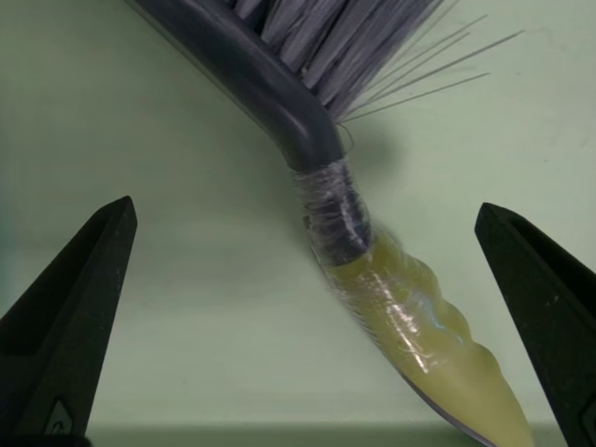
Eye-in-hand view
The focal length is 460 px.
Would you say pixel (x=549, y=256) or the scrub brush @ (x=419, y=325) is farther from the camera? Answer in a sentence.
Of the two, pixel (x=549, y=256) and the scrub brush @ (x=419, y=325), the farther is the scrub brush @ (x=419, y=325).
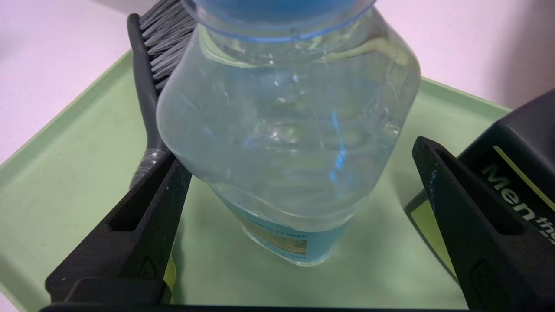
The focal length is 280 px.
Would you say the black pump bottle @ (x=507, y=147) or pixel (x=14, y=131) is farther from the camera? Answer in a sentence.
Of the two, the black pump bottle @ (x=507, y=147) and pixel (x=14, y=131), the farther is pixel (x=14, y=131).
